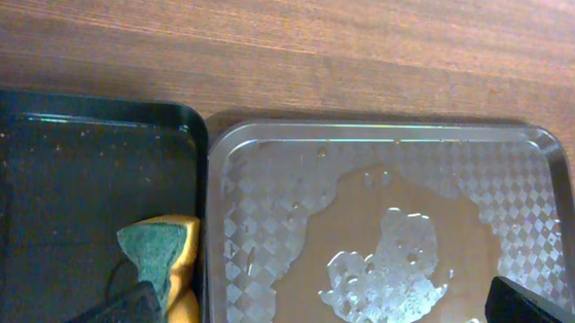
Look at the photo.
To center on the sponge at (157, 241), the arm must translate left.
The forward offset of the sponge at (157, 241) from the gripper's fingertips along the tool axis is 114 millimeters.
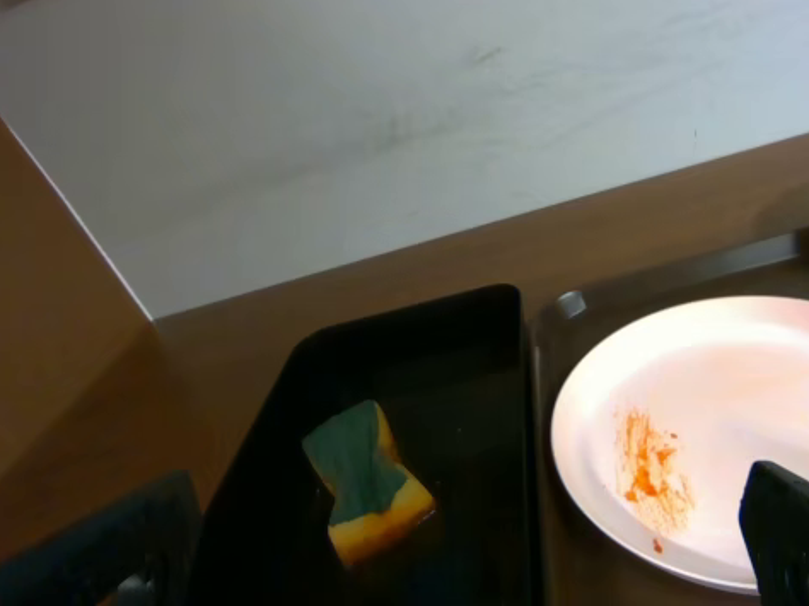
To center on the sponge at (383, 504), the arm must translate left.
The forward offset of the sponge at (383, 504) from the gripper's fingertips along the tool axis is 147 millimeters.
